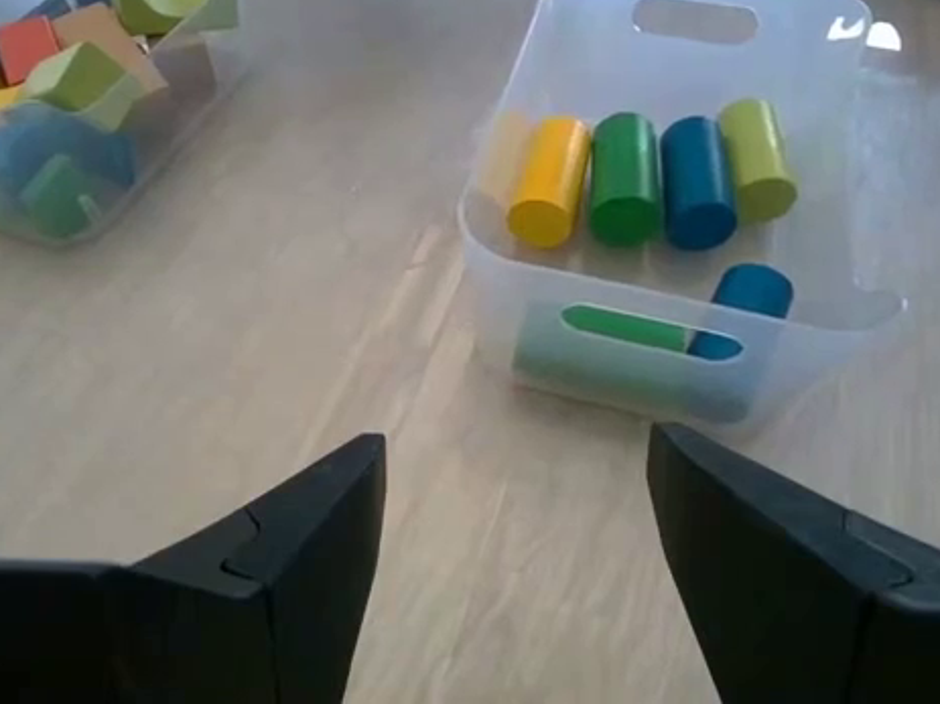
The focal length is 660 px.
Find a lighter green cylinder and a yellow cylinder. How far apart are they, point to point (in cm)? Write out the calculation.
Lighter green cylinder: pixel (756, 155), depth ≈ 29.5 cm
Yellow cylinder: pixel (547, 177), depth ≈ 29.1 cm
Gap across the image ≈ 9.6 cm
Depth gap = 29.5 - 29.1 = 0.4 cm
Total distance = √(gap across the image² + depth gap²) = √(9.6² + 0.4²) = 9.6 cm
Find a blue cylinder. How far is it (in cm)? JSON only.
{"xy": [695, 177], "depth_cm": 28.8}
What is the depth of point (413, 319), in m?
0.289
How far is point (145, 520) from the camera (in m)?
0.240
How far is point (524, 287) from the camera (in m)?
0.212
